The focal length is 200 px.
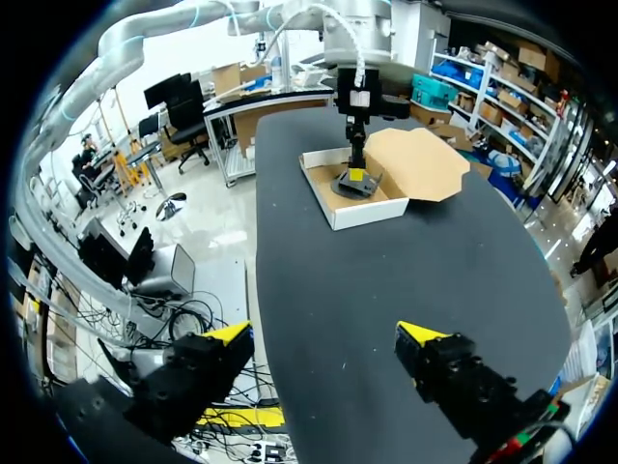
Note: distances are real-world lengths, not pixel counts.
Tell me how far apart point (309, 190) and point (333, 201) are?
5.9cm

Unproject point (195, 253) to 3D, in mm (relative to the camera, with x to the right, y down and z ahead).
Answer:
(-888, 45, 1222)

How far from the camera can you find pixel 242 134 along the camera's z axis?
1460mm

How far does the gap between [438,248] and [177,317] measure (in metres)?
1.122

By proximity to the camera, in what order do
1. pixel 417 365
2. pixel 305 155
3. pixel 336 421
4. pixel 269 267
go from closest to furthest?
pixel 417 365 < pixel 336 421 < pixel 269 267 < pixel 305 155

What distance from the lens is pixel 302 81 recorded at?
4.030 ft

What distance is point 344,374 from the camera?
0.208 meters

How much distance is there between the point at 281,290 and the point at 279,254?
0.060m

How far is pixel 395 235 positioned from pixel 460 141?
1988 mm

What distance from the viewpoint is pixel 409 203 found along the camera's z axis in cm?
38.0

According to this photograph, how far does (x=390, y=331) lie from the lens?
23.8 cm

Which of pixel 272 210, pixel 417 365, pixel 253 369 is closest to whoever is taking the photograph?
pixel 417 365

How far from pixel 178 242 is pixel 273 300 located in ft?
4.853

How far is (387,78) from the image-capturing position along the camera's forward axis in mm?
1414

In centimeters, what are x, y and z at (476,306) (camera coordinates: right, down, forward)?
(25.1, 9.7, 24.9)

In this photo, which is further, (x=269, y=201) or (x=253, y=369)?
(x=253, y=369)

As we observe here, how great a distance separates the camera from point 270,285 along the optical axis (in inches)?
10.89

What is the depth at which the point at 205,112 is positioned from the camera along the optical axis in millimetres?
998

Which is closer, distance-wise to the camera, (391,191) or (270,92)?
(391,191)

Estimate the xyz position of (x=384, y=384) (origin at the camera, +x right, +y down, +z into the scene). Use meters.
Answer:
(0.076, 0.167, 0.198)

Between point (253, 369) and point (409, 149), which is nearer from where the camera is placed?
point (409, 149)

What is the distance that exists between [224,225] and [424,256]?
138.9 centimetres

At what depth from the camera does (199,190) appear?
1.633 metres
